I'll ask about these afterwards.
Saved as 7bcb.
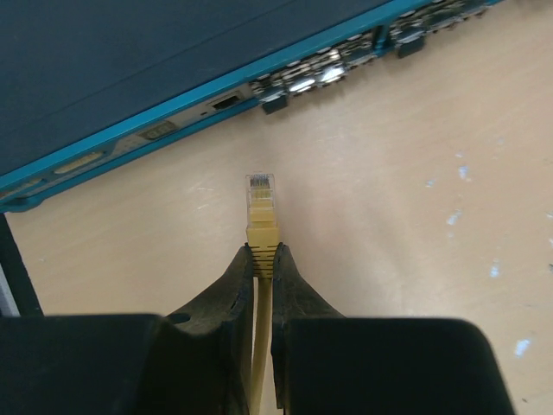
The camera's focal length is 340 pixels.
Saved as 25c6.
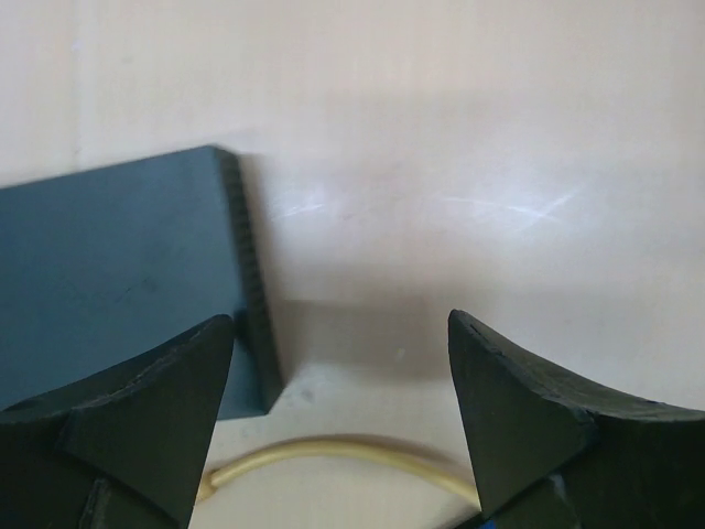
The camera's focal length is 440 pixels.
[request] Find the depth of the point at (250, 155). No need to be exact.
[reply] 17cm
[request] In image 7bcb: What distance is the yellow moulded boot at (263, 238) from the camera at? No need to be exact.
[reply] 14cm
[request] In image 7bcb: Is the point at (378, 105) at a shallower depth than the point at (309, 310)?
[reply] no
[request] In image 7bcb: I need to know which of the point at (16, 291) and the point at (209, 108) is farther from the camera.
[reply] the point at (16, 291)
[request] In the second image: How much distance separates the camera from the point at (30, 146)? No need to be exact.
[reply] 18cm
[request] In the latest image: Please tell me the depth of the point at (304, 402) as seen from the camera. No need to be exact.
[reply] 18cm
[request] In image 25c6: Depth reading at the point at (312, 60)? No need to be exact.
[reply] 17cm
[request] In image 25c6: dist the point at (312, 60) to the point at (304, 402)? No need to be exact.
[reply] 14cm
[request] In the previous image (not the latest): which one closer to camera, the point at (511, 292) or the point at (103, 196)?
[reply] the point at (511, 292)
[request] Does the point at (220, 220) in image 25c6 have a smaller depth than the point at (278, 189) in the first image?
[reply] yes
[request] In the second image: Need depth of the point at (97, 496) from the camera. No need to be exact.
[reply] 7cm
